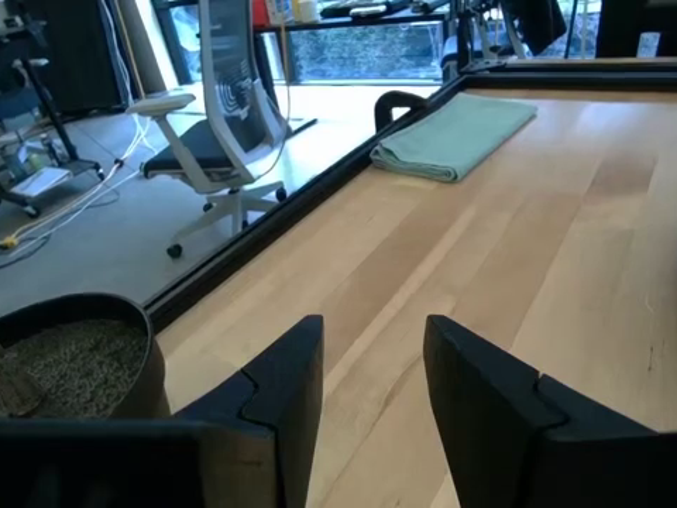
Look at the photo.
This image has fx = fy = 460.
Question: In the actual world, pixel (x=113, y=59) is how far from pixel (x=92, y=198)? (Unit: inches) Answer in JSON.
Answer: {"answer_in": 55.4}

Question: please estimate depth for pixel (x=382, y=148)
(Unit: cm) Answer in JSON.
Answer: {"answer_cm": 52.4}

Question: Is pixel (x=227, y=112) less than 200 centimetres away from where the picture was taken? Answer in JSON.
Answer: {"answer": true}

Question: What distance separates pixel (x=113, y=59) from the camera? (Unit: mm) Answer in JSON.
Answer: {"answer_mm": 3470}

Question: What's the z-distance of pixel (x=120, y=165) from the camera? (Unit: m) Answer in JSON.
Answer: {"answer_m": 3.070}

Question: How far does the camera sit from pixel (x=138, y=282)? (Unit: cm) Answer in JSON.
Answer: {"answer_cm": 188.4}

